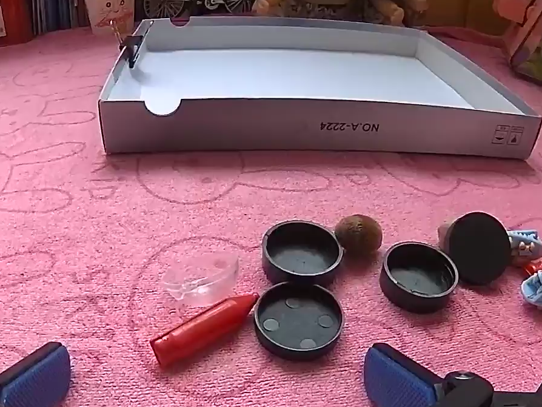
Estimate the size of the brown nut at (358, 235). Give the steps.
Real size ≈ 1.7 cm
Opposite edges: (358, 215), (358, 255)
Size in pixels = 255 - 215 = 40 px
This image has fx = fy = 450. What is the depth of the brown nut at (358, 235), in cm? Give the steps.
Distance from the camera = focal length * real size / size in pixels = 450 * 1.7 / 40 = 19.1 cm
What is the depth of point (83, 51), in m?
0.455
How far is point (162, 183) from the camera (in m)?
0.243
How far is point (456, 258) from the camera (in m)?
0.183
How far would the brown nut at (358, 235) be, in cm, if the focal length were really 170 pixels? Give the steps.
Distance from the camera = focal length * real size / size in pixels = 170 * 1.7 / 40 = 7.2 cm
